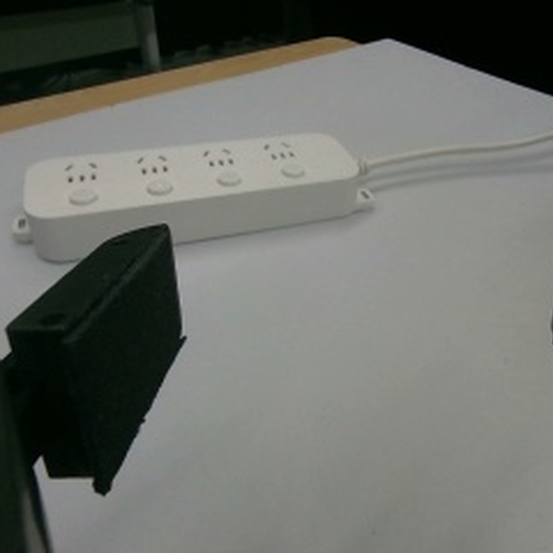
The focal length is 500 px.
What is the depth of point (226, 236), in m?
0.320
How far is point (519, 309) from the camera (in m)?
0.290
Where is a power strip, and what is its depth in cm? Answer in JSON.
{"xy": [190, 190], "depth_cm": 30.2}
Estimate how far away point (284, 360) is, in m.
0.248
